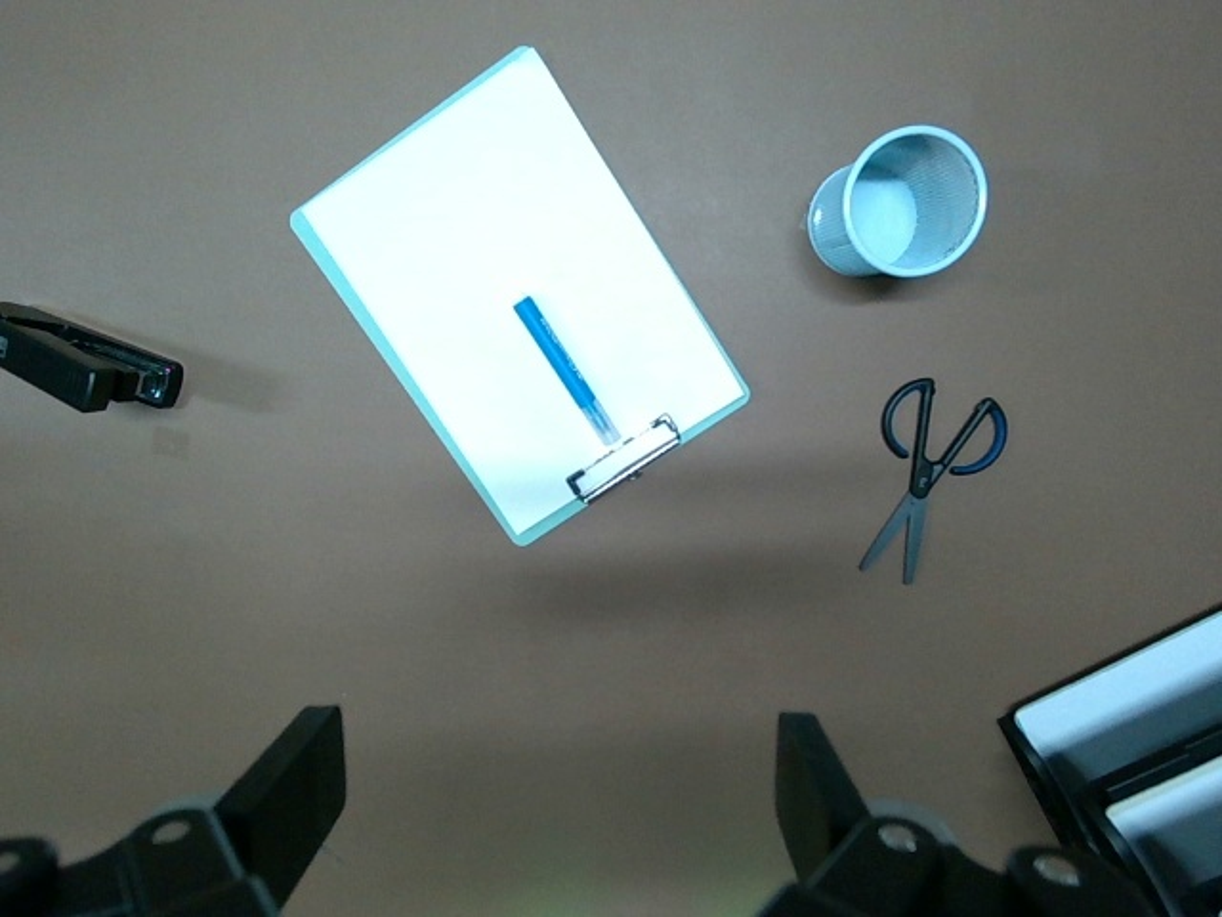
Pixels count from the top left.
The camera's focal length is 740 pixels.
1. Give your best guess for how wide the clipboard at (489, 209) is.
305 mm
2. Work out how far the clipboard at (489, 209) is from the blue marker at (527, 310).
80 mm
